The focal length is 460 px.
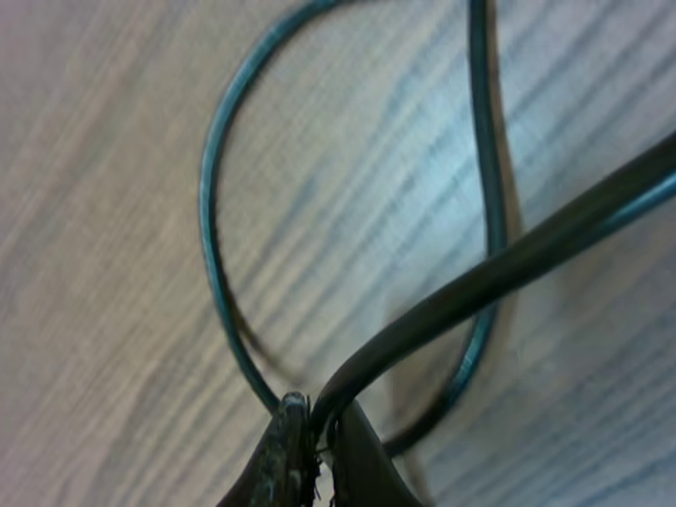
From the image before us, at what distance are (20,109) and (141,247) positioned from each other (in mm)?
96

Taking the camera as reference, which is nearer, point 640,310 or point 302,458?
point 302,458

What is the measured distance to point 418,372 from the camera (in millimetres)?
139

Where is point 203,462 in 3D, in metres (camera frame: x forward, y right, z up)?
(0.180, -0.053, -0.083)

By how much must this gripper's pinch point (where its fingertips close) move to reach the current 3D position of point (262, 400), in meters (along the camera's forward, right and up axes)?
(0.067, -0.025, -0.018)

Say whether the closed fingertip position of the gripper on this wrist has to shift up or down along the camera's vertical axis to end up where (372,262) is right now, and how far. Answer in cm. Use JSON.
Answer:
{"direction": "up", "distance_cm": 3.1}

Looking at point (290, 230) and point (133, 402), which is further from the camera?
point (133, 402)

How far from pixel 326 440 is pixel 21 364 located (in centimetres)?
21.3

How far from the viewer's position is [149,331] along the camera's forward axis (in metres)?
0.185

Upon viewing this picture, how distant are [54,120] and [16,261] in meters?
0.073

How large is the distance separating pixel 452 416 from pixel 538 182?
72 millimetres

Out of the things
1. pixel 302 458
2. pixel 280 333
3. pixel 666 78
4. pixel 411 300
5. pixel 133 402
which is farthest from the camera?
pixel 133 402

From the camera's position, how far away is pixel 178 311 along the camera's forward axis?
17.8cm

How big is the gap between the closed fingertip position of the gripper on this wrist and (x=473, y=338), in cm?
5.5

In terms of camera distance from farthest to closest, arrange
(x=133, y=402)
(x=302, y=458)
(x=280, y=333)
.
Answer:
(x=133, y=402) → (x=280, y=333) → (x=302, y=458)

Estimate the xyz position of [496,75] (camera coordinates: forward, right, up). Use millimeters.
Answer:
(123, 43, 48)

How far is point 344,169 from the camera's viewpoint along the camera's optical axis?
5.64 inches

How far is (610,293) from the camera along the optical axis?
0.382 ft

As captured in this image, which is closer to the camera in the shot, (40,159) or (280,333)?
(280,333)

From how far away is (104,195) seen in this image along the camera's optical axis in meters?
0.189

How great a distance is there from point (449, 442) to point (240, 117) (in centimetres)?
12.6

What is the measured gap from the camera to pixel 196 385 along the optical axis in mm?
177

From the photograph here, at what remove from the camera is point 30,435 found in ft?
0.744

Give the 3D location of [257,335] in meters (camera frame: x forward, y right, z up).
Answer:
(0.163, -0.029, -0.029)

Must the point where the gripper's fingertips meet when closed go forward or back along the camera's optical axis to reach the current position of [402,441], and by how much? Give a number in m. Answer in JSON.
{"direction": "forward", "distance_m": 0.048}

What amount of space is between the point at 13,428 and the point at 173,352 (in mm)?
126

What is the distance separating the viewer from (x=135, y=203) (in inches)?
7.15
